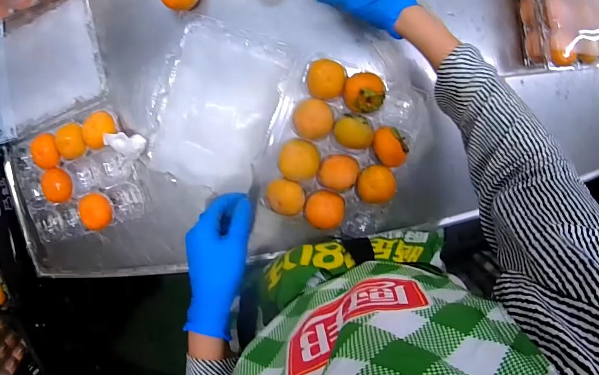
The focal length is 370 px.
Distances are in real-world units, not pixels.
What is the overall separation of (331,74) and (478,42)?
0.243 m

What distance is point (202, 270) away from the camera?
0.378 m

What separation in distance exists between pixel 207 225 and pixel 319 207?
0.152 metres

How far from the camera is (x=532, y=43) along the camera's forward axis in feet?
1.447

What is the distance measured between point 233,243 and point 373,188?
0.200 metres

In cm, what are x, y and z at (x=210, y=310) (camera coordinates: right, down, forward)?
(-9.0, 13.0, 36.2)

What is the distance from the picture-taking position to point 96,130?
0.447m

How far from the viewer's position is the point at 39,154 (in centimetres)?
45.4

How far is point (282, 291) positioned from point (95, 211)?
0.288 m

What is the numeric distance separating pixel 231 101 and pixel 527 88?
0.456 m

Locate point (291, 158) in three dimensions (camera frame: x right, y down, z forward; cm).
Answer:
(-1.0, -3.5, 46.0)

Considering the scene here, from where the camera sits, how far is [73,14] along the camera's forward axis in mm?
430

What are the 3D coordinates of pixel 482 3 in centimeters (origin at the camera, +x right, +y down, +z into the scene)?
(27.9, -26.4, 45.6)

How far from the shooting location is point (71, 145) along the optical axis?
17.92 inches

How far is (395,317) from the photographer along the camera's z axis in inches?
8.82

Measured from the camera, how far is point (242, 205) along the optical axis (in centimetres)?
40.2

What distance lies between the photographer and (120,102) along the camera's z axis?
0.484m
